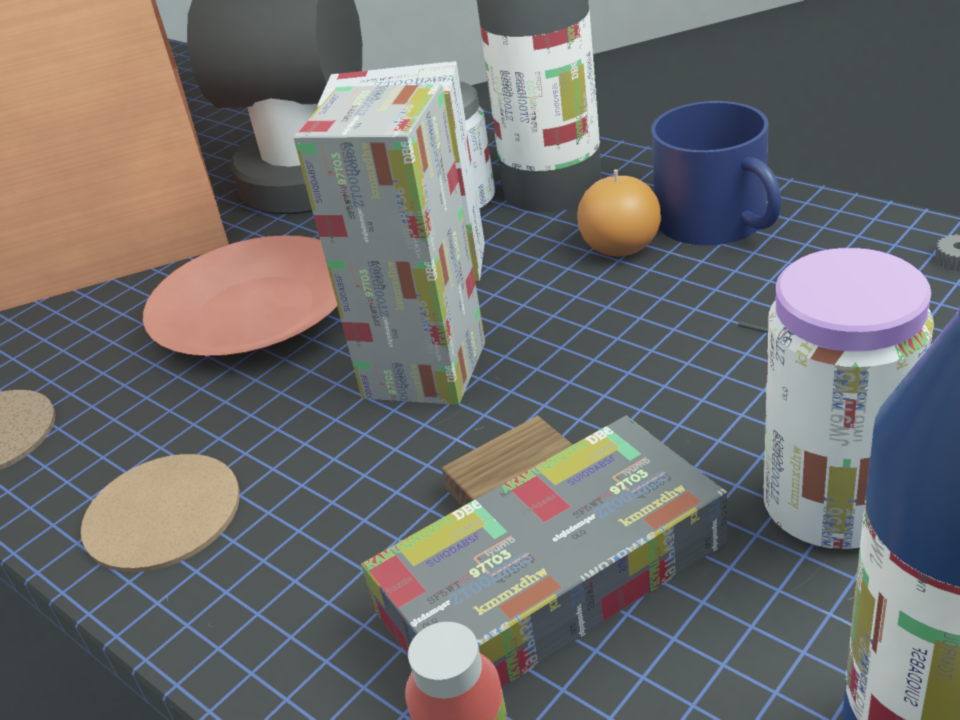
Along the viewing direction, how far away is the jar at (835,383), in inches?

20.1

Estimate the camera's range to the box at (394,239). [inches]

25.8

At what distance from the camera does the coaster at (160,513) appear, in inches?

26.6

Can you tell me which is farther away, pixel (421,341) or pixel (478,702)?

pixel (421,341)

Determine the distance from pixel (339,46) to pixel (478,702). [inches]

25.4

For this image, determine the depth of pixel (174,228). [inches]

36.3

